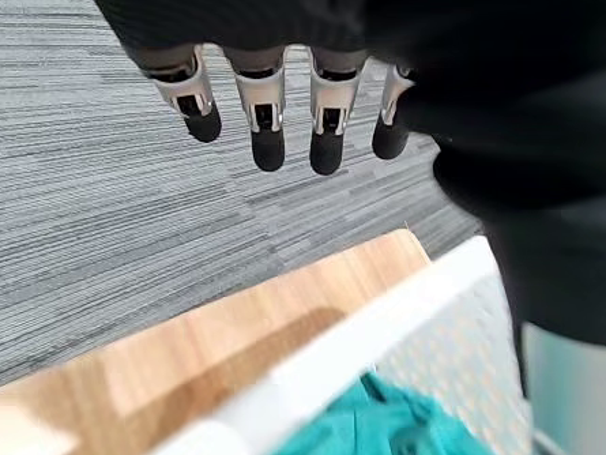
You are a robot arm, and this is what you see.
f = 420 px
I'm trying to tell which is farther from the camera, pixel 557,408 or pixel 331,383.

pixel 331,383

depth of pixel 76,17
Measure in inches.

roughly 31.6 inches

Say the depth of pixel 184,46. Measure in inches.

roughly 3.2 inches

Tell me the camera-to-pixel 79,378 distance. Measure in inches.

roughly 8.6 inches

